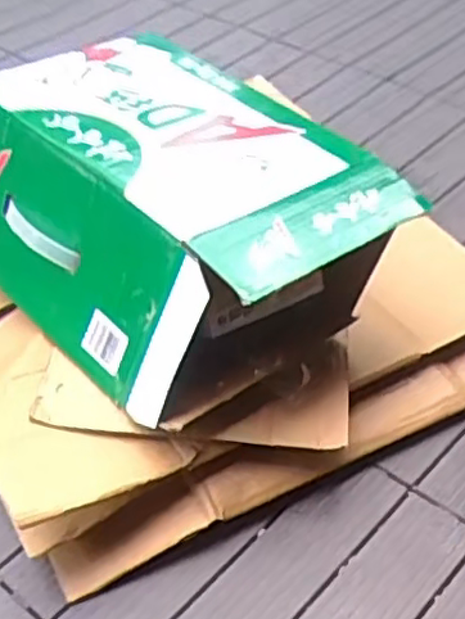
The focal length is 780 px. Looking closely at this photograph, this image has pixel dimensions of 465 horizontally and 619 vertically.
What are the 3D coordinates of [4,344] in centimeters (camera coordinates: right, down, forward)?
(-21.1, 3.5, 73.9)

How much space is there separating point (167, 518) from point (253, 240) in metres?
0.234

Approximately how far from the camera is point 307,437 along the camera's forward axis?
2.060 feet

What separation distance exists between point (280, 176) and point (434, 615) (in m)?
0.387

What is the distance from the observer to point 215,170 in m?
0.709

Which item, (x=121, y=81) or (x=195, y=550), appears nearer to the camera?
(x=195, y=550)

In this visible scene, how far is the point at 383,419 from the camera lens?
0.693 metres

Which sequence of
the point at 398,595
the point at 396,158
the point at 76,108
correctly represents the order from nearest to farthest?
1. the point at 398,595
2. the point at 76,108
3. the point at 396,158

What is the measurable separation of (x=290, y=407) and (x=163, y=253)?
6.33 inches

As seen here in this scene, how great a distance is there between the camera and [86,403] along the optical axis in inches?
26.05

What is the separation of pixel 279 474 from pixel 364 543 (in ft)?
0.299

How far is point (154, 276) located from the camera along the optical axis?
24.77 inches

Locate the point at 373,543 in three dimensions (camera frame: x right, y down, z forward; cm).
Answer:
(11.7, 19.4, 62.6)

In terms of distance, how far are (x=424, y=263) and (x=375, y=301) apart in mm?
90

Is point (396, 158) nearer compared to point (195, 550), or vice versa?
point (195, 550)

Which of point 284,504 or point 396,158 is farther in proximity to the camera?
point 396,158

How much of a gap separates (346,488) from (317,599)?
105 mm

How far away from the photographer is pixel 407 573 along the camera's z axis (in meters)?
0.604

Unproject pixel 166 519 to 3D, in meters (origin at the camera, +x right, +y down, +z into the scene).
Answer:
(-0.055, 0.173, 0.629)

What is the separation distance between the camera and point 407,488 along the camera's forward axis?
66.1 cm

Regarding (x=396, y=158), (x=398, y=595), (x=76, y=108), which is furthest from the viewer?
(x=396, y=158)

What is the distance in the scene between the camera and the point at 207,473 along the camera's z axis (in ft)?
2.110

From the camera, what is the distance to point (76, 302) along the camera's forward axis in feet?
2.284
